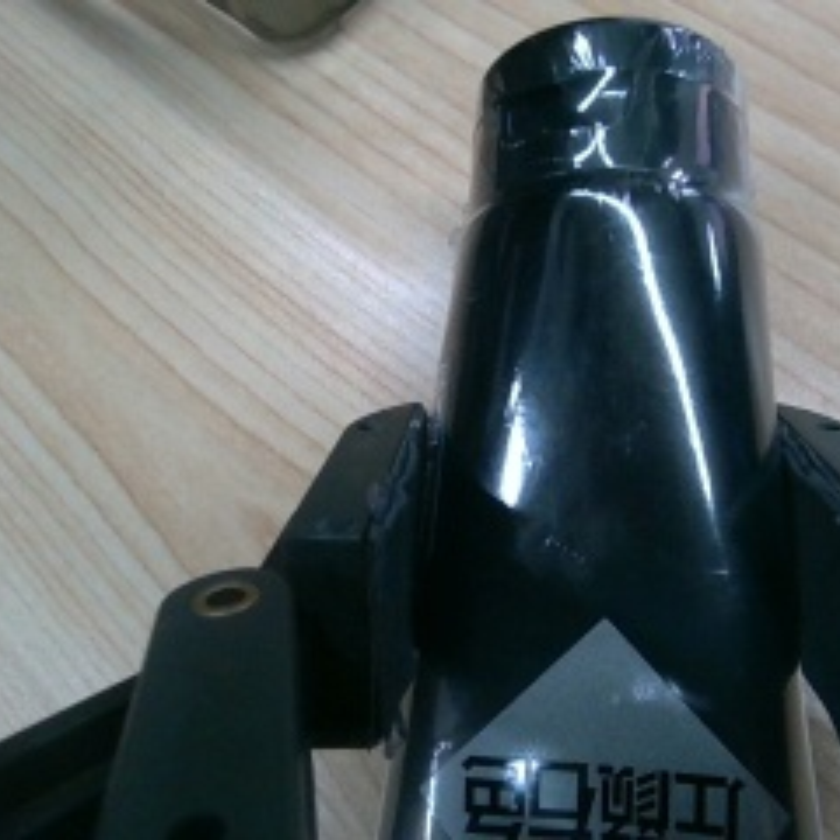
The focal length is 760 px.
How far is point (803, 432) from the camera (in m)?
0.087
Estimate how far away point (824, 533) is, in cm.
7.6
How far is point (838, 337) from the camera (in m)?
0.120
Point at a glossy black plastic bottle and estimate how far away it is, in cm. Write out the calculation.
Location: (607, 400)
Edges: (441, 426), (770, 440)
Size in the image = sqrt((770 - 441)**2 + (440 - 426)**2) = 329 px
True size ~ 3.6 cm
Depth = focal length * true size / size in the image = 760 * 3.6 / 329 = 8.3 cm
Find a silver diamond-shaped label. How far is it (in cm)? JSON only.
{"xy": [596, 761], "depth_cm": 7.0}
